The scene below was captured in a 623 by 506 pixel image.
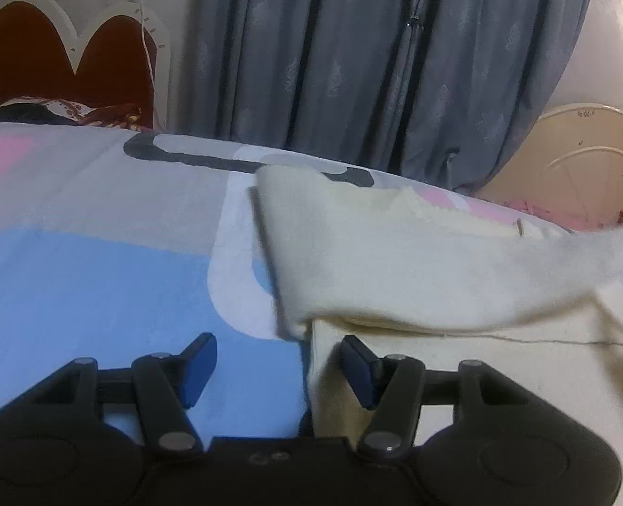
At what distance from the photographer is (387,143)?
1175 mm

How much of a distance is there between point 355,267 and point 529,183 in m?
1.470

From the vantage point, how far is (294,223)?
0.739 feet

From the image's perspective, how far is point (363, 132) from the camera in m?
1.200

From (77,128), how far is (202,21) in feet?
2.784

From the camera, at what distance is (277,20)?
90.8 cm

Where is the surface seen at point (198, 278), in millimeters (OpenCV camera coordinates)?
(-62, 14, 185)

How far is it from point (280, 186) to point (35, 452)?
22.8 centimetres

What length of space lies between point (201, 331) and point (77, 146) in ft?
0.830

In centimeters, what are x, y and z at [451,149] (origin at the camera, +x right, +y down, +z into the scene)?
(50.1, -36.7, 113.3)

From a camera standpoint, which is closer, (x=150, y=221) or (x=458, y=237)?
(x=150, y=221)

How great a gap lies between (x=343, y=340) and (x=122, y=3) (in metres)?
1.352

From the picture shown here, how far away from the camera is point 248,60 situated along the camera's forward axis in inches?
37.98

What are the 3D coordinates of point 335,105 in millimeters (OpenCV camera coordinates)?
(88, -501, 1112)

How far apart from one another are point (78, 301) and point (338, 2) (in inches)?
44.49

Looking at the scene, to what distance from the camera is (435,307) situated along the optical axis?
0.185m

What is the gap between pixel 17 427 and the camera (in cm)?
4.6

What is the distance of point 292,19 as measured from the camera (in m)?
0.912

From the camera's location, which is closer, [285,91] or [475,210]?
[475,210]

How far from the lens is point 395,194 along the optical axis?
0.322 metres

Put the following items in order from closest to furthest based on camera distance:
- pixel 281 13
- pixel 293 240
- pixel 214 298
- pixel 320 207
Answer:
pixel 214 298 → pixel 293 240 → pixel 320 207 → pixel 281 13

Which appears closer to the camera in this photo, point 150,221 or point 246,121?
point 150,221

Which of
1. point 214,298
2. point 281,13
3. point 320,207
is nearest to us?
point 214,298
